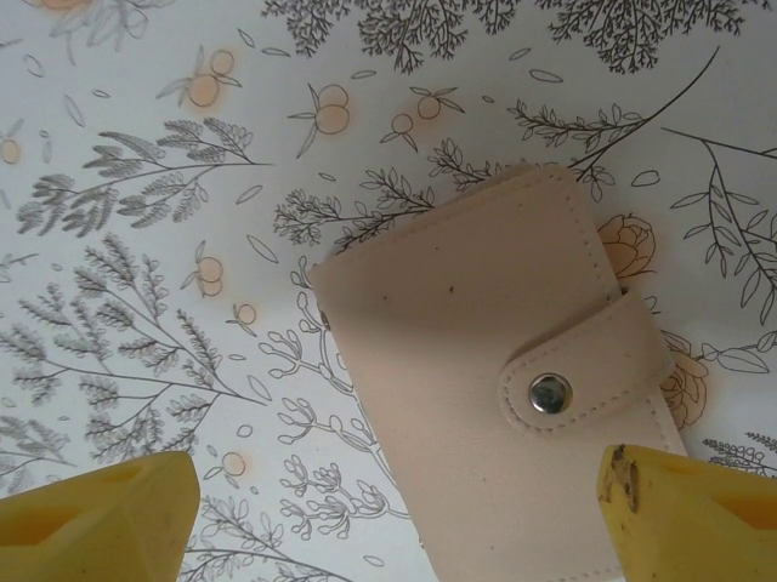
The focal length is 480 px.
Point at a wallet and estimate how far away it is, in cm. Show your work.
Position in the image: (503, 360)
Endpoints: (383, 450), (658, 331)
Apparent size = sqrt((658 - 383)^2 + (450 - 331)^2) = 300 px
True size: about 7.9 cm
Depth = focal length * true size / apparent size = 480 * 7.9 / 300 = 12.6 cm
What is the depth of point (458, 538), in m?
0.132
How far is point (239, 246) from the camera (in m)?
0.159
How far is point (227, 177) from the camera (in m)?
0.158
